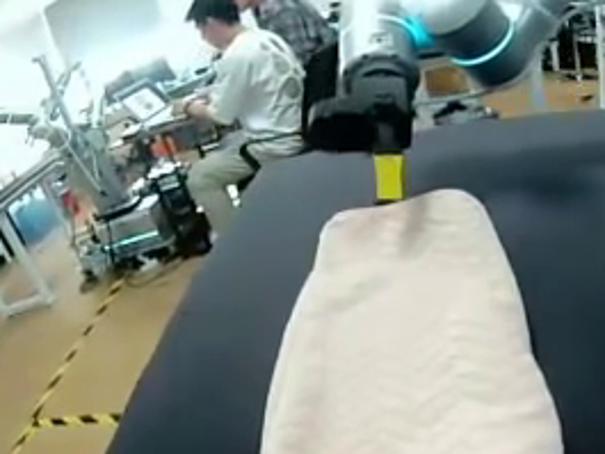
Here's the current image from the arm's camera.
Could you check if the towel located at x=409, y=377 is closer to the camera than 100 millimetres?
No
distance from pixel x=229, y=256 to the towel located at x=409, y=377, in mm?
~361 millimetres
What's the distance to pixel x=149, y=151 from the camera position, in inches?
It's roughly 117.6 inches from the lens.
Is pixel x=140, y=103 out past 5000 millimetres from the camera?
No
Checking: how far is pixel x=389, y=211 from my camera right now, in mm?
478 millimetres, roughly.
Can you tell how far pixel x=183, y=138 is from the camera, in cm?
It's 324.5 centimetres away.
